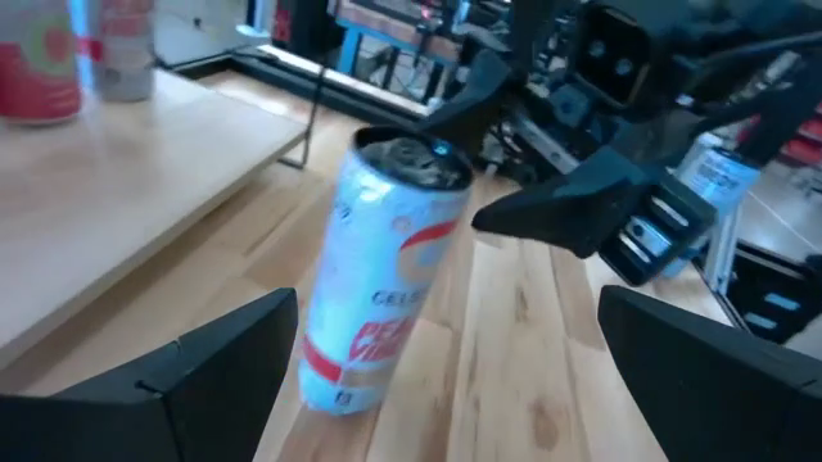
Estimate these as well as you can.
Turned a quarter turn counterclockwise, would the canned beverage located at (403, 186) sit above the can located at (41, 98) in the picture? Return JSON. Answer: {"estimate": "yes"}
If this photo were rotated 90 degrees clockwise, would the can located at (41, 98) end up nearer the top or bottom? Return JSON. Answer: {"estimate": "top"}
If the can located at (41, 98) and the canned beverage located at (403, 186) swapped places, would the can located at (41, 98) look smaller to the camera afterward? Return JSON. Answer: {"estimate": "no"}
